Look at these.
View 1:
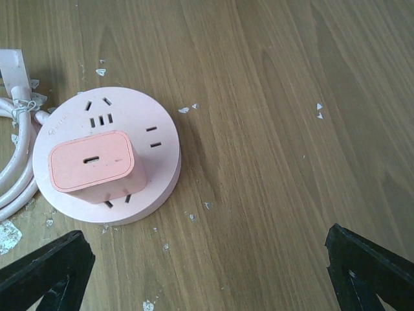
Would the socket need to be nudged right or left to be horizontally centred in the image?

Right.

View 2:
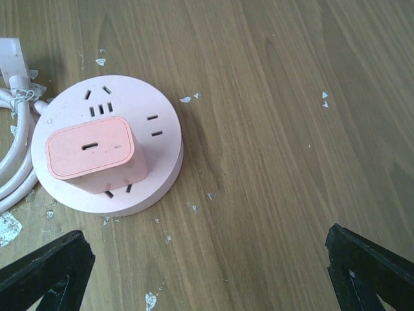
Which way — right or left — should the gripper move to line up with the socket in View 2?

Left.

